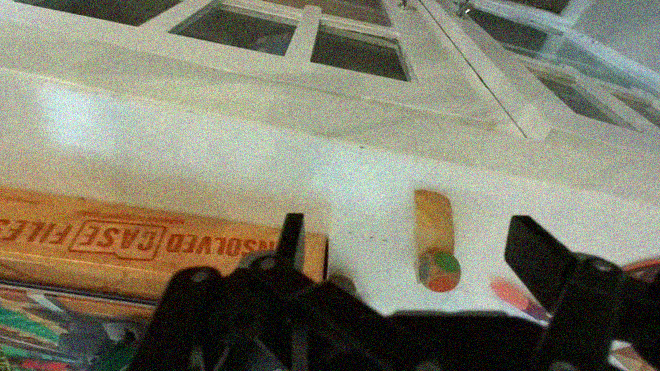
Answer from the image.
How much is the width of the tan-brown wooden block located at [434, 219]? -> Approximately 24mm
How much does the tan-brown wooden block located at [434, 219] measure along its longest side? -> Approximately 62mm
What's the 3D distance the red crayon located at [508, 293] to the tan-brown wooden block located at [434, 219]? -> Approximately 111mm
